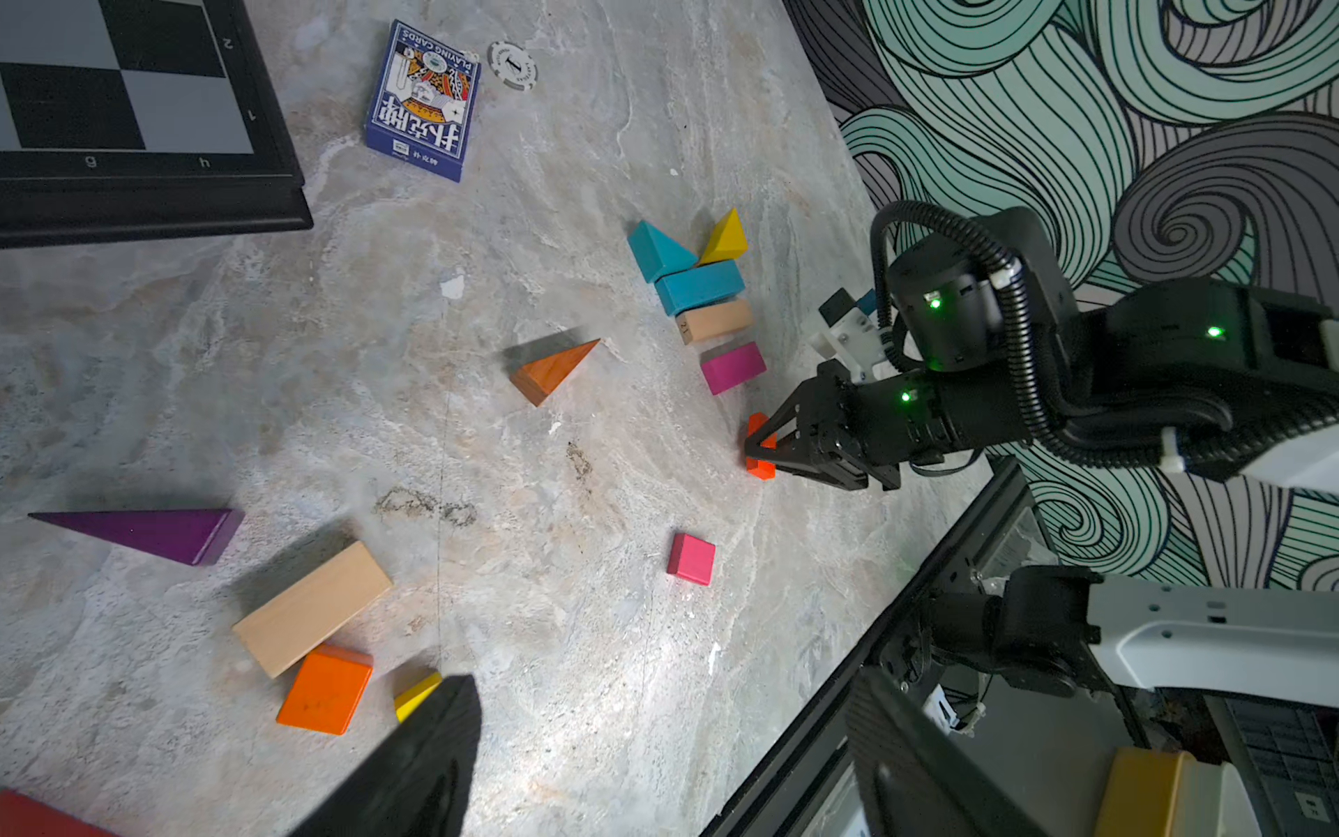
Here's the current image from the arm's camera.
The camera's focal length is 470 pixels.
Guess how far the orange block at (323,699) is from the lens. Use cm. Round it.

22 centimetres.

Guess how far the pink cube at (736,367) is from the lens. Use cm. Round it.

42 centimetres.

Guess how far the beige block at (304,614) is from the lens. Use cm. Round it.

22 centimetres.

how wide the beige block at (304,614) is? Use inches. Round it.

1 inch.

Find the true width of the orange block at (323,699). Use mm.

29 millimetres.

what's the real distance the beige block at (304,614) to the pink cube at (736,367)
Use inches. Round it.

13 inches.

